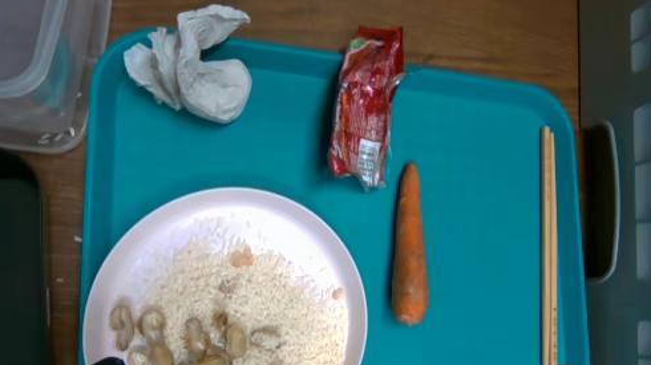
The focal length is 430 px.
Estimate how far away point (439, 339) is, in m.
0.362
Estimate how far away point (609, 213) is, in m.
0.404
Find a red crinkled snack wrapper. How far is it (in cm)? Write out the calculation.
Pixel: (373, 67)
Edges: (353, 174), (379, 29)
Apparent size = sqrt((379 - 353)^2 + (174 - 29)^2) = 147 px
True size ≈ 11.6 cm
Distance from the camera = focal length * true size / apparent size = 430 * 11.6 / 147 = 33.9 cm
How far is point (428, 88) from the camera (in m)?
0.378
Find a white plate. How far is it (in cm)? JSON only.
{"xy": [279, 227], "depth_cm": 31.4}
